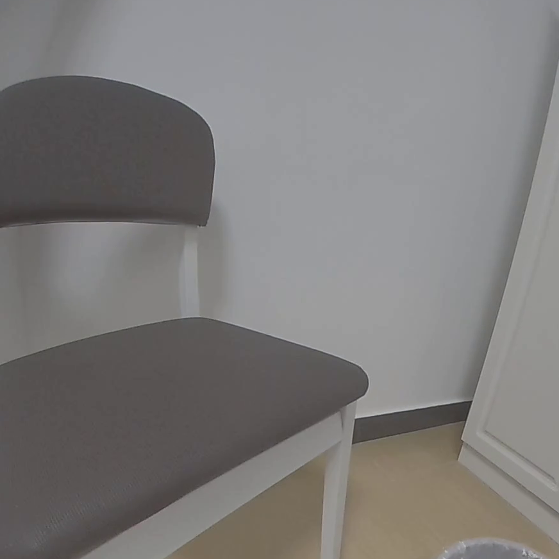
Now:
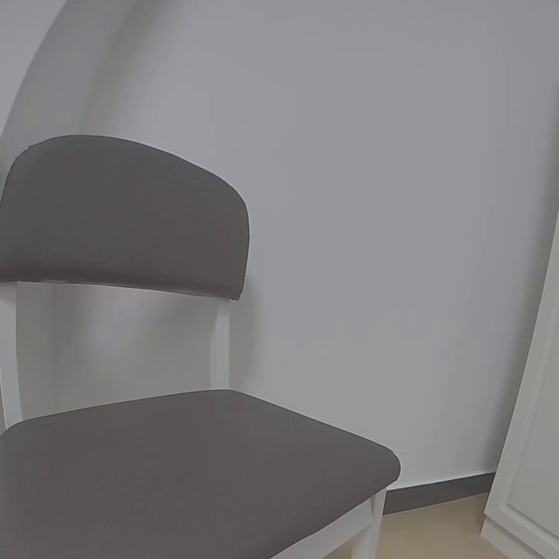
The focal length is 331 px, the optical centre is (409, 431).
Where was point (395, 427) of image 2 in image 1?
[371, 353]
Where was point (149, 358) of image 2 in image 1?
[119, 293]
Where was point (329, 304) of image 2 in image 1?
[302, 228]
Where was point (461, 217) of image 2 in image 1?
[441, 139]
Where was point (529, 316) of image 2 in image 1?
[511, 244]
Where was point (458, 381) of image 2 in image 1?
[436, 307]
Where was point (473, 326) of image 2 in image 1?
[452, 252]
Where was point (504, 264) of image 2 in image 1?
[486, 189]
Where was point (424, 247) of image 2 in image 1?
[401, 168]
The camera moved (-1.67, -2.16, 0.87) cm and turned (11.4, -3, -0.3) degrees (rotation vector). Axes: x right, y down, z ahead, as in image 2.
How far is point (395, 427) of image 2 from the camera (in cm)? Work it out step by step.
Match in image 1: (371, 353)
Lens distortion: small
Corrected for the turn = (371, 353) rotated by (-11.4, 3, 0.3) degrees = (390, 420)
Disparity in y = 420 - 427 = -7 px, too small to triangulate
Estimated depth ≈ 94.0 cm
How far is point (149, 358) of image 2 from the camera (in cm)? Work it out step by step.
Match in image 1: (119, 293)
Lens distortion: too large to triangulate
Estimated depth ≈ 53.7 cm
